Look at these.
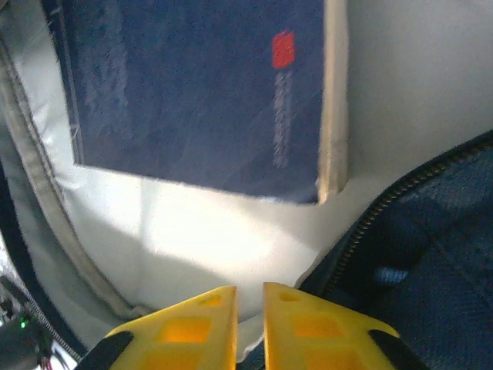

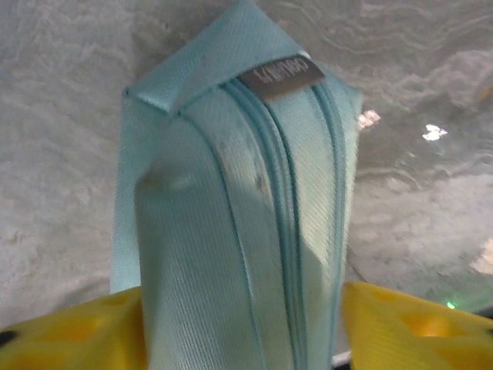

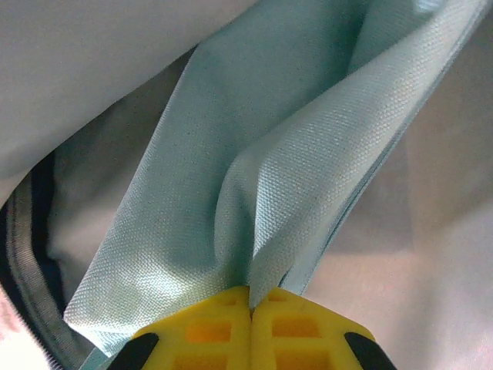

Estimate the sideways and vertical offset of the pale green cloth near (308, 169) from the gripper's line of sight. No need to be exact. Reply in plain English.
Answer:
The move is 16 mm to the right and 40 mm up.
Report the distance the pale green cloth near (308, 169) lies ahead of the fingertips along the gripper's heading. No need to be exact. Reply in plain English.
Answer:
The pale green cloth near (308, 169) is 7 mm ahead.
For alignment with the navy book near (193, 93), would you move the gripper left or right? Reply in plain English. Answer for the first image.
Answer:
My answer: left.
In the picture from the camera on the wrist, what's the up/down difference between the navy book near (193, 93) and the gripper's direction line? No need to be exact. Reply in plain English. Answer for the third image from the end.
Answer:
Shift 58 mm up to line up.
